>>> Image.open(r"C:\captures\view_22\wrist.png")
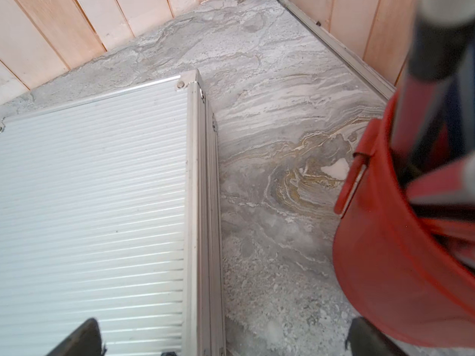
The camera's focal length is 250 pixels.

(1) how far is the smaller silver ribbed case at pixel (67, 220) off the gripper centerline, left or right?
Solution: Left 11.2 cm
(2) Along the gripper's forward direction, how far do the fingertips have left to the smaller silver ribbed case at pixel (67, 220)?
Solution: 8.6 cm
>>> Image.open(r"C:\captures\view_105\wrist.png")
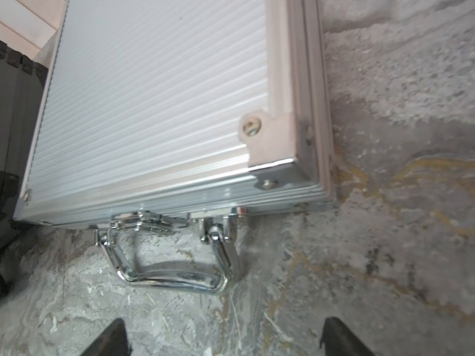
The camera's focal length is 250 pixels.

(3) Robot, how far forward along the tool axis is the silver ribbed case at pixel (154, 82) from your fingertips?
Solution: 7.7 cm
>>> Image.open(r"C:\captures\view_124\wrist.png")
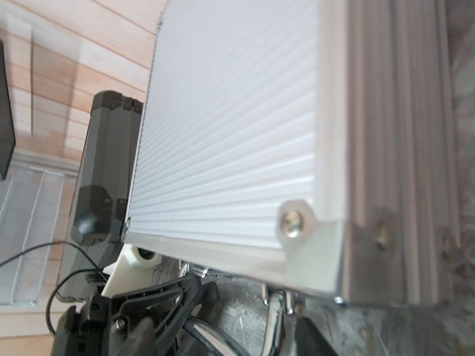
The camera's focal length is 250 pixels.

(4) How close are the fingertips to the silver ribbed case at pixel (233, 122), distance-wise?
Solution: 7.3 cm
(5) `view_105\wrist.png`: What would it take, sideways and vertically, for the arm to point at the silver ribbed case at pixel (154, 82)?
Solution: Left 3.9 cm, then up 7.5 cm
